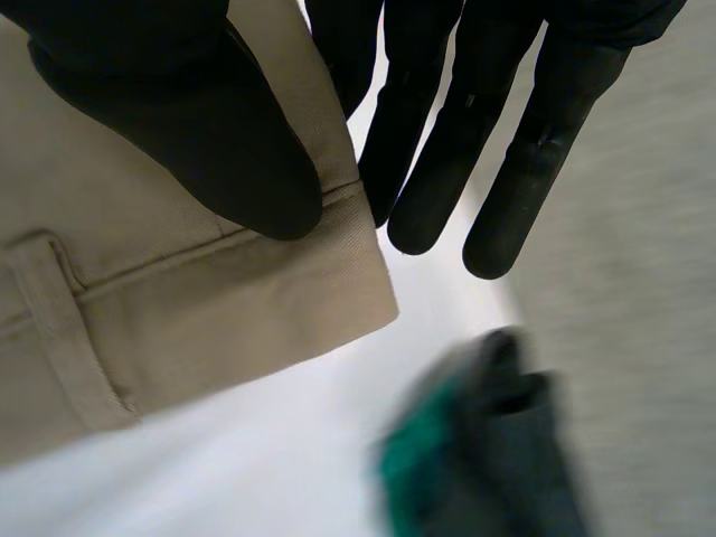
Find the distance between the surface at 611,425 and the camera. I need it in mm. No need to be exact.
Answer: The camera is 635 mm from the surface at 611,425.
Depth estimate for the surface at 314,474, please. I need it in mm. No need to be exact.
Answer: That's 292 mm.
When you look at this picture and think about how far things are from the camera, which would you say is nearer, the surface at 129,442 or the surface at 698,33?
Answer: The surface at 129,442 is nearer.
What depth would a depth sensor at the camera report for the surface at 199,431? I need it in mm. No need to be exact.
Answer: Maybe 245 mm.
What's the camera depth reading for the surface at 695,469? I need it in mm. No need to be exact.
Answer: It's roughly 582 mm from the lens.
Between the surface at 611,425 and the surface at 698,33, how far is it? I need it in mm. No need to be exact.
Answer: 517 mm or so.
